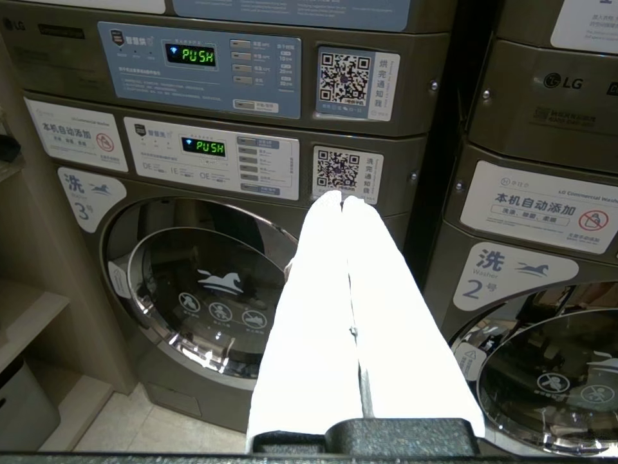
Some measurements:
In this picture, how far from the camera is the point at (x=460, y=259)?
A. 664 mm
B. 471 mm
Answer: A
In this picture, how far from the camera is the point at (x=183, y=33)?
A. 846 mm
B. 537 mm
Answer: B
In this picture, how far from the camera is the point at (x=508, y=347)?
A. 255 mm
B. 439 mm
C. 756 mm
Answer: C
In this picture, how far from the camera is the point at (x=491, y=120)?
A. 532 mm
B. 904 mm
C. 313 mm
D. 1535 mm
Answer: A
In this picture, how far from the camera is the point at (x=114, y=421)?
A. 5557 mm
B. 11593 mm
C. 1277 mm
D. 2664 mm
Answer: C
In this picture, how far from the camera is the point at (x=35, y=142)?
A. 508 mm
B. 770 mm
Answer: B
